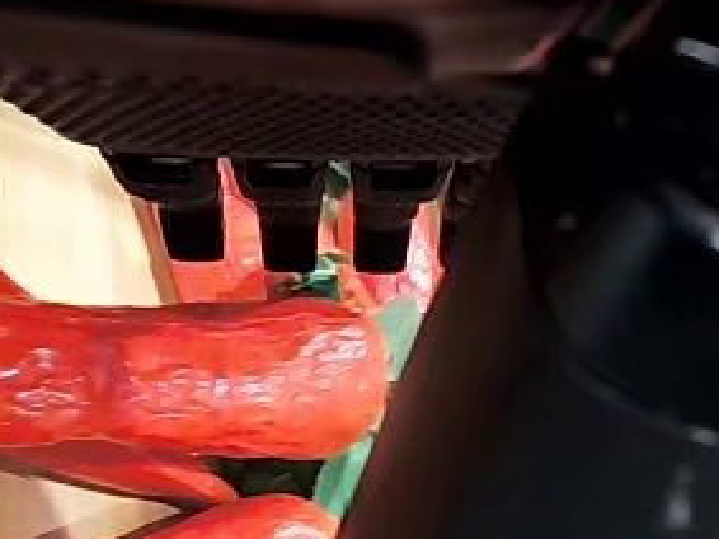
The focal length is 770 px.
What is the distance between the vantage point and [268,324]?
0.609 feet

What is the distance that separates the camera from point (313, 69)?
0.208ft

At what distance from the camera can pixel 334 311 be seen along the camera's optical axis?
20.0cm

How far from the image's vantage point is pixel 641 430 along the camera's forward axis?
5.2cm

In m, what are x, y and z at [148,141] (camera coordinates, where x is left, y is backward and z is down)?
(0.023, -0.086, -0.014)

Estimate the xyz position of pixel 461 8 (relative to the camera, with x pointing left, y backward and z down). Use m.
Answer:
(-0.007, -0.055, -0.018)

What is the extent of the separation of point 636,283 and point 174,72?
0.040m

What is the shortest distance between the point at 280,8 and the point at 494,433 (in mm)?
34

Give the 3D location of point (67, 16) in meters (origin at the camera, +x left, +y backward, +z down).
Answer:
(0.021, -0.056, -0.018)

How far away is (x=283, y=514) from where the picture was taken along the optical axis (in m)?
0.180

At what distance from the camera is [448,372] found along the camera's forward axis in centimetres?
6.2

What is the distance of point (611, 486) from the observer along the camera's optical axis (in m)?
0.054

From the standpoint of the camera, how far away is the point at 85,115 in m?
0.078

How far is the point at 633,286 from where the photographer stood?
0.050m
